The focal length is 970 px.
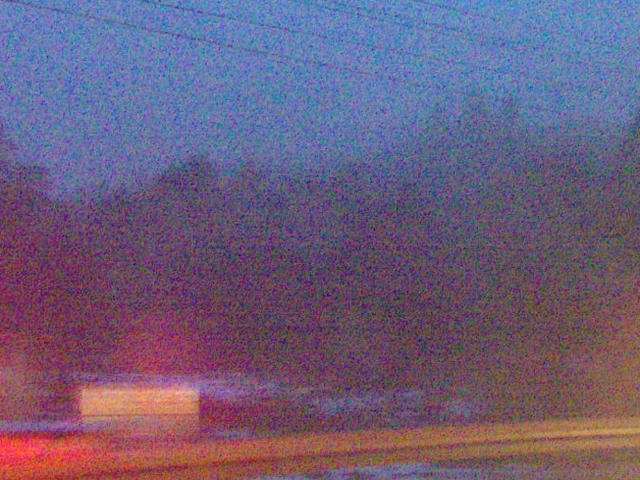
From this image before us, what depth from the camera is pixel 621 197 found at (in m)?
62.6

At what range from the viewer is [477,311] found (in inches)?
2172

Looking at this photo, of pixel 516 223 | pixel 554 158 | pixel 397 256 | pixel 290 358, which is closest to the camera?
pixel 554 158

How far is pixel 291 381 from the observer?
256 ft

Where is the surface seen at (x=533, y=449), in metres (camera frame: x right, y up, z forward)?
(2.07, -1.94, 9.10)

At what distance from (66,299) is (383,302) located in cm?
2635

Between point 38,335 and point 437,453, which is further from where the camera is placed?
point 38,335

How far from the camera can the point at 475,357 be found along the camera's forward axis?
56736 mm

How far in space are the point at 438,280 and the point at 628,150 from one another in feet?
57.1

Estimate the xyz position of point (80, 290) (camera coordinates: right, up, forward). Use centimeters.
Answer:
(-1913, -405, 8176)

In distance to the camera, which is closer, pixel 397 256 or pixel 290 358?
pixel 397 256

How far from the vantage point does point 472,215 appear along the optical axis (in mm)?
56051

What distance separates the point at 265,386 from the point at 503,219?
1163 inches

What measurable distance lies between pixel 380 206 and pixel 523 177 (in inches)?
689

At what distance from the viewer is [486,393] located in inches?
2245

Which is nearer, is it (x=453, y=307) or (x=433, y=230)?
(x=453, y=307)

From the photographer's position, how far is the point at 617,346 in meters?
25.1

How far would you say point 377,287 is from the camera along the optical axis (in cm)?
7284

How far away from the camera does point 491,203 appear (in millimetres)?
56179

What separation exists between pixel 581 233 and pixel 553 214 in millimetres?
4566

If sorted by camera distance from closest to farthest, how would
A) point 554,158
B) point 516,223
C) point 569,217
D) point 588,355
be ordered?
point 588,355, point 569,217, point 554,158, point 516,223

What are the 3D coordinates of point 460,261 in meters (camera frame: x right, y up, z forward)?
(8.54, -1.21, 58.00)

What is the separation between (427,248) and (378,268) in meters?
3.91
